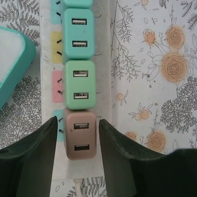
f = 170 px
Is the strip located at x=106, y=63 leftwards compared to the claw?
no
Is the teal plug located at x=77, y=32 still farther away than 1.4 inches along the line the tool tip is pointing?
yes
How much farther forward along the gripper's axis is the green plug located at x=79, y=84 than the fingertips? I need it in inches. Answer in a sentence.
The axial distance from the jaws to the green plug located at x=79, y=84 is 0.6 inches.
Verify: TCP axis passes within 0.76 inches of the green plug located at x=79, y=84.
no
